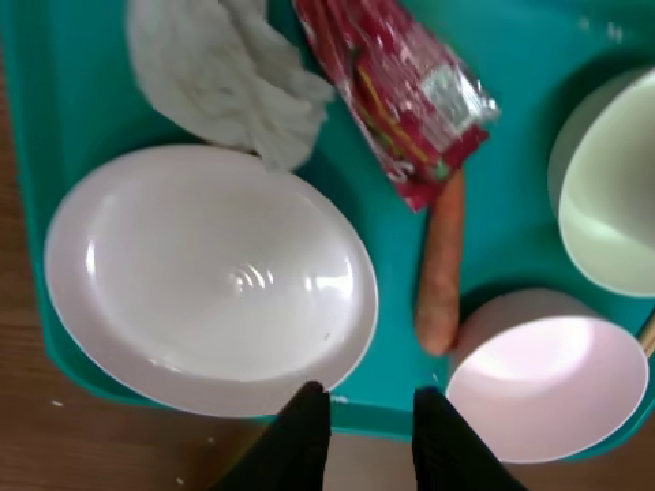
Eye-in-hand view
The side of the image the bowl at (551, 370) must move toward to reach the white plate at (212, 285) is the left.
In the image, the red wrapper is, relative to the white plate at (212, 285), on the right.
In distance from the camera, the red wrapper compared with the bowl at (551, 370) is closer.
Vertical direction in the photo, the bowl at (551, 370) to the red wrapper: up.
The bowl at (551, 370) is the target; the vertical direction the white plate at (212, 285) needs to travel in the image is down.
